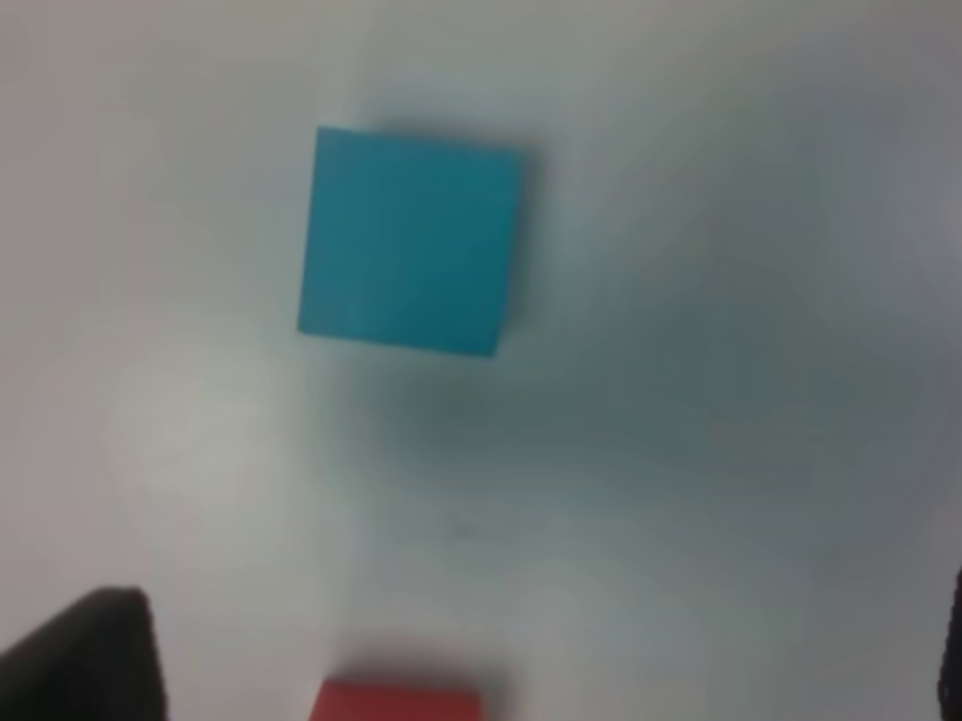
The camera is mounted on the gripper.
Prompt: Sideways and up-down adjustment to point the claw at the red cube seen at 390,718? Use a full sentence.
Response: To aim the arm at the red cube seen at 390,718, jog it 30 millimetres left and 78 millimetres down.

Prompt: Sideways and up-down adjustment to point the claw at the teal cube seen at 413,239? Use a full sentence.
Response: To aim the arm at the teal cube seen at 413,239, jog it 21 millimetres left and 30 millimetres up.

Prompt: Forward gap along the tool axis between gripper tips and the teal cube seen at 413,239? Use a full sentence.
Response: The approach depth from the fingertips to the teal cube seen at 413,239 is about 81 millimetres.

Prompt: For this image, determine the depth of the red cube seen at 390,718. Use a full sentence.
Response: Looking through the camera, the red cube seen at 390,718 is about 216 millimetres away.

